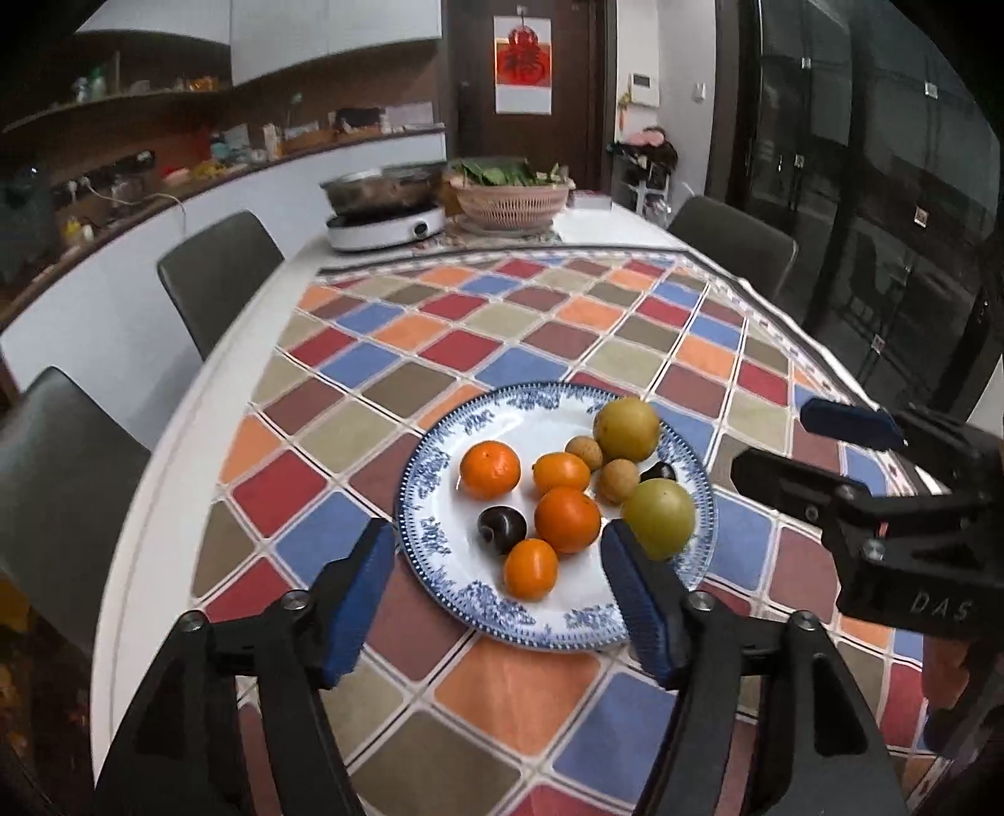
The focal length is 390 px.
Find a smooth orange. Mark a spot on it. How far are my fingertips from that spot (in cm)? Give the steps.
Where the fingertips would meet: pixel (497, 527), depth ≈ 13.1 cm
Smooth orange: pixel (566, 516), depth ≈ 20.9 cm
Ahead = object depth − fingertip depth = 20.9 − 13.1 = 7.8 cm
Right of the fingertips ≈ 3.8 cm
Down from the fingertips ≈ 1.5 cm
Total distance = √(ahead² + right² + down²) = √(7.8² + 3.8² + 1.5²) = 8.8 cm
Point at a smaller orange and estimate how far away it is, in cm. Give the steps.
Location: (531, 565)
Edge pixels: (503, 569), (558, 569)
Apparent span = 558 − 503 = 55 px
True span ≈ 3.0 cm
Distance from the camera = focal length × true span / apparent span = 390 × 3.0 / 55 = 21.3 cm
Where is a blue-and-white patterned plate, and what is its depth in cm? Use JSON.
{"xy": [534, 417], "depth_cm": 31.1}
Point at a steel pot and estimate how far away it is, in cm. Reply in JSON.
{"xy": [384, 191], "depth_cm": 58.0}
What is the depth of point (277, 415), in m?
0.331
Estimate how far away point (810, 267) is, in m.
1.084
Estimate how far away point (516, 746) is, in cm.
14.8
